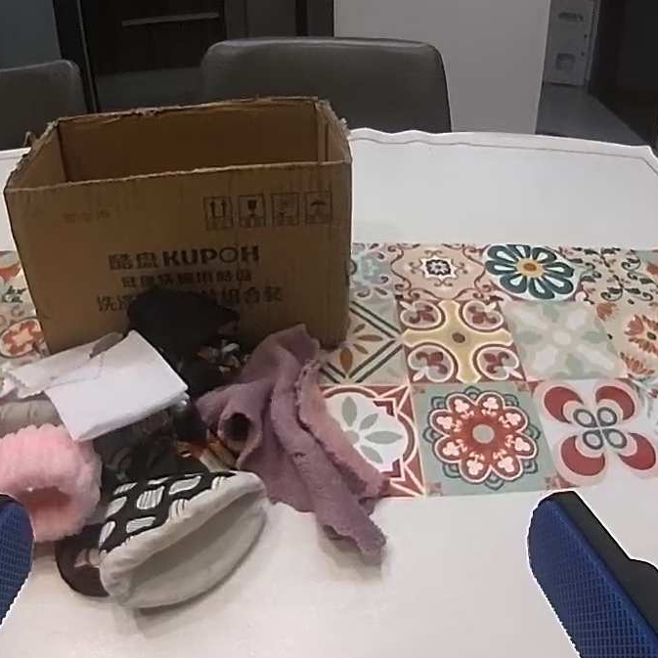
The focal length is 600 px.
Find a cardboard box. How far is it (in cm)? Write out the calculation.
Pixel: (230, 201)
Opposite edges: (11, 228), (350, 221)
Size in pixels = sqrt((350 - 11)**2 + (228 - 221)**2) = 339 px
True size ~ 23.0 cm
Depth = focal length * true size / size in pixels = 600 * 23.0 / 339 = 40.7 cm
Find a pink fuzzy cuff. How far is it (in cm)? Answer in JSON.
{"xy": [39, 466], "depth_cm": 31.0}
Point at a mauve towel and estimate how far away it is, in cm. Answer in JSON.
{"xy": [273, 414], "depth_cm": 38.4}
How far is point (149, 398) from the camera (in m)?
0.360
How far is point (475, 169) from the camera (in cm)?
71.4
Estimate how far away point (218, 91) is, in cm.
85.6
